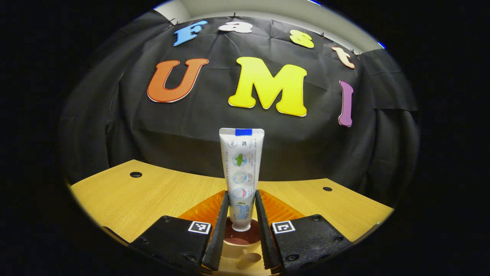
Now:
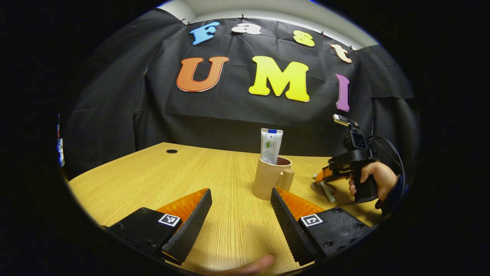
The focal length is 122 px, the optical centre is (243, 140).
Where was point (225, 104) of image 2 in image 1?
[197, 118]
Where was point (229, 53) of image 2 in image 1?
[211, 54]
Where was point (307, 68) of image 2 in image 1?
[305, 72]
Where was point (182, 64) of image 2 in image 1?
[156, 68]
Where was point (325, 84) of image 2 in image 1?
[326, 94]
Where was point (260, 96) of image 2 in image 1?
[243, 108]
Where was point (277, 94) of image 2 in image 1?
[265, 106]
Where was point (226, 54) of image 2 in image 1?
[206, 55]
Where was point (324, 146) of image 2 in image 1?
[319, 168]
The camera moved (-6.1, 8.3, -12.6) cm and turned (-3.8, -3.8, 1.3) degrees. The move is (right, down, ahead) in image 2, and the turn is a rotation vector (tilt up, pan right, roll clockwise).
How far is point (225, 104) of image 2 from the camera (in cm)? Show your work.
In image 1: (197, 118)
Lens distortion: too large to triangulate
Depth by eye ≈ 57.1 cm
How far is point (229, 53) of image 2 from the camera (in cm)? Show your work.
In image 1: (211, 54)
Lens distortion: too large to triangulate
Depth by eye ≈ 54.6 cm
